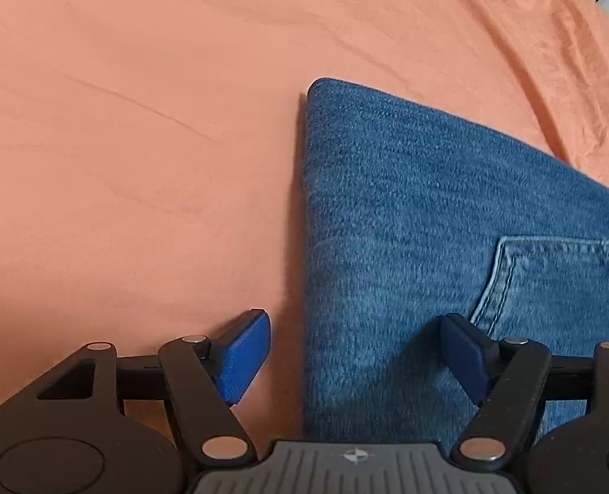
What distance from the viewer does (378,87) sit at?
0.24m

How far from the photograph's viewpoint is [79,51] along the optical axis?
15.4 centimetres

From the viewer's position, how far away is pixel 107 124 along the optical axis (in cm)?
14.7

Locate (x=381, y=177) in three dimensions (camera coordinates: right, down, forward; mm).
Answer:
(30, -27, 170)

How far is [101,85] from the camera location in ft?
0.50

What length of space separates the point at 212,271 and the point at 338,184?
0.06 meters

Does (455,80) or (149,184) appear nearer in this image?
(149,184)

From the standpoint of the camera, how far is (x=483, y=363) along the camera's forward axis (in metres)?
0.10

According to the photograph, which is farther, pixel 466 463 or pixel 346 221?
pixel 346 221

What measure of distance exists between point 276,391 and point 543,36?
621 millimetres

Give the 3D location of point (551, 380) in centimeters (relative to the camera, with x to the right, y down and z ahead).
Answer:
(5.5, 3.1, 8.6)

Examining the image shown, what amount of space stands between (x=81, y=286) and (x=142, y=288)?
0.02 metres

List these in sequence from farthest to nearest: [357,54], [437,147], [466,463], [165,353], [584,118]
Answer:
1. [584,118]
2. [357,54]
3. [437,147]
4. [165,353]
5. [466,463]

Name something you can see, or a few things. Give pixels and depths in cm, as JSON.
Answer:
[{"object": "orange bedspread", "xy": [90, 59], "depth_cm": 15.5}]

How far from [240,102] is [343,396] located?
124mm

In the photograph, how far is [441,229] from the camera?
0.556 ft

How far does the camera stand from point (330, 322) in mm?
141

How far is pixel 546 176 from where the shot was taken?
0.21 meters
